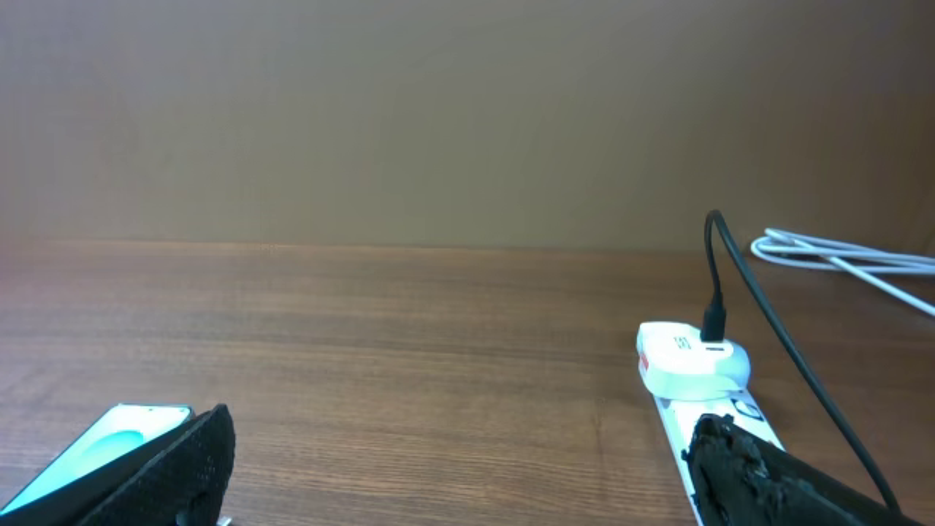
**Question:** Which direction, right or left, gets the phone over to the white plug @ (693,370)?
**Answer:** right

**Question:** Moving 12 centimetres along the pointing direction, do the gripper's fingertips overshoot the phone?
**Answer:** no

